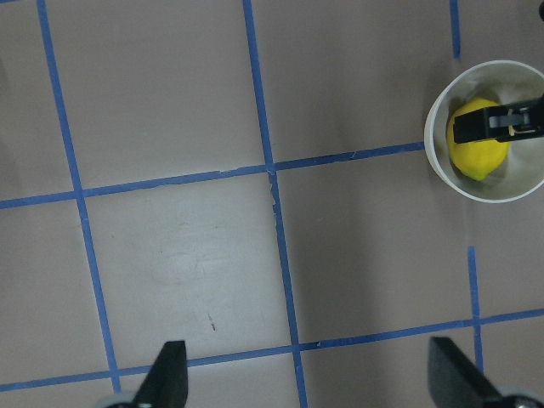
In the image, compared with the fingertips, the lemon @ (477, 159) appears higher.
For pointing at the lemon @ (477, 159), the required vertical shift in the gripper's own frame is up.
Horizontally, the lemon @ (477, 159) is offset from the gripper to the right.
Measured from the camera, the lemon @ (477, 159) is 0.439 meters away.
